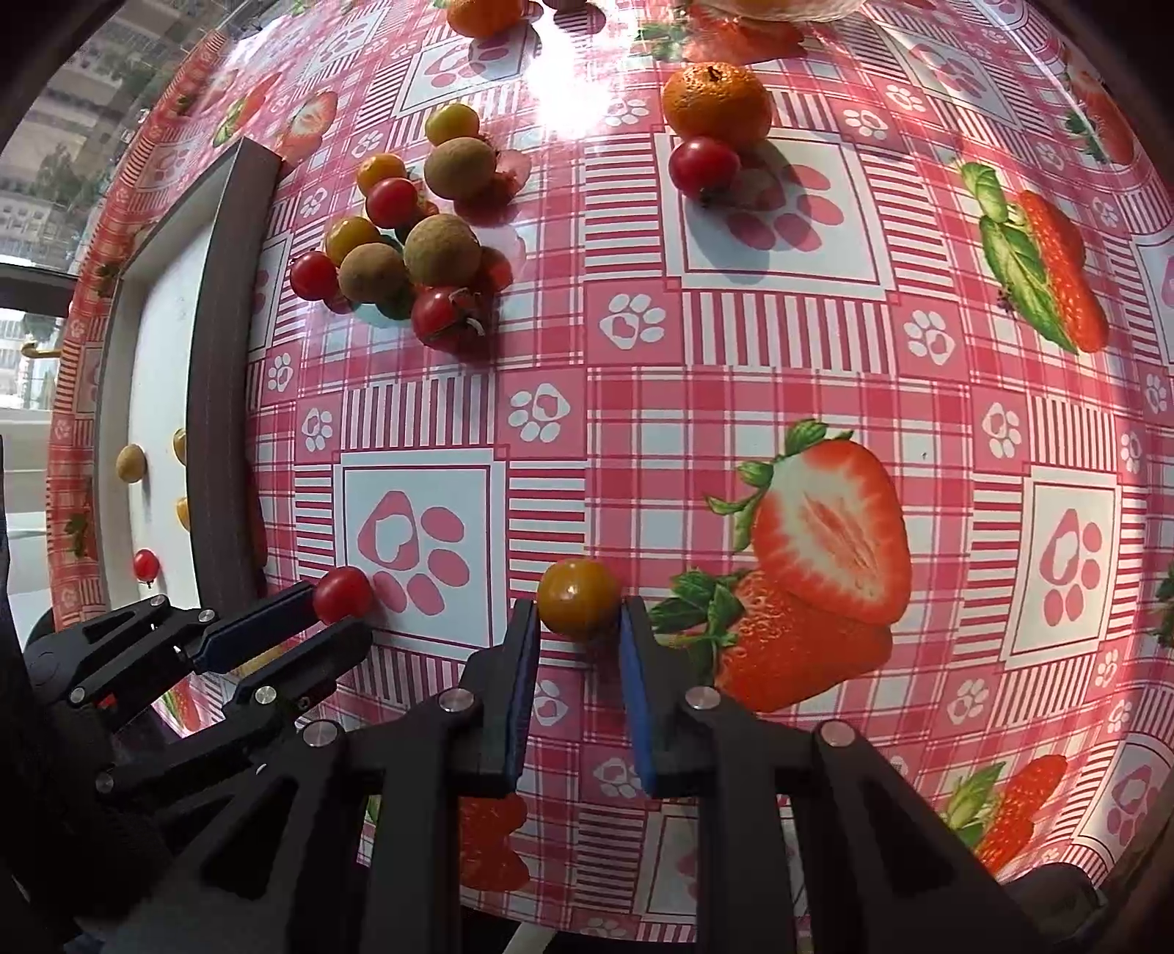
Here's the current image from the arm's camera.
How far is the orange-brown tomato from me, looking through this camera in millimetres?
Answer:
109 mm
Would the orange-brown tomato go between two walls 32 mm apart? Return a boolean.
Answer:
true
